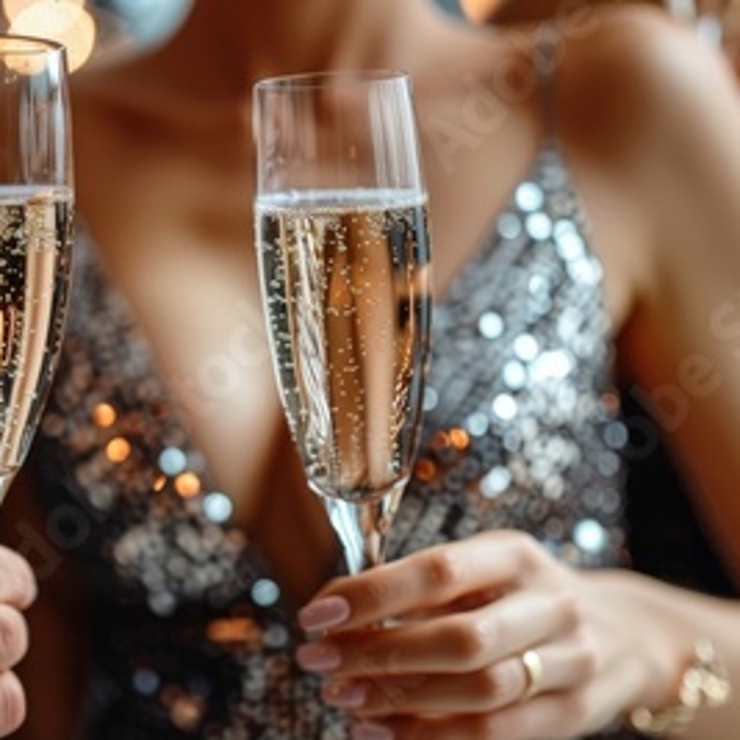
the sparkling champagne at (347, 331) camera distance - 807 millimeters.
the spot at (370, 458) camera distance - 820 millimeters.
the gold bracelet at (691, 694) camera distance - 1022 millimeters.
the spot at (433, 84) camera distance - 1191 millimeters.
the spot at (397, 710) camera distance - 874 millimeters.
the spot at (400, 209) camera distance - 810 millimeters.
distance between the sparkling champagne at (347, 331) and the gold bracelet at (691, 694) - 287 millimeters.
